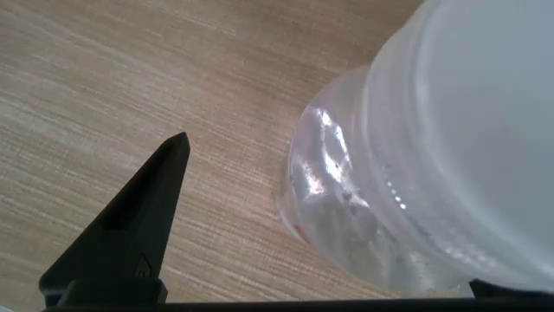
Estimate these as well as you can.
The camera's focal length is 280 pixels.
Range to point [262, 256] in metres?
0.209
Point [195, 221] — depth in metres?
0.212
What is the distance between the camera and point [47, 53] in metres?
0.239
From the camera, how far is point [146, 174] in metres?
0.092
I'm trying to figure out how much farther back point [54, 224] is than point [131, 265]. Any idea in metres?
0.136
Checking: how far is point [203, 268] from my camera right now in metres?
0.205
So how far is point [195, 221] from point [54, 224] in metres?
0.103
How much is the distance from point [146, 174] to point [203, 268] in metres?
0.136
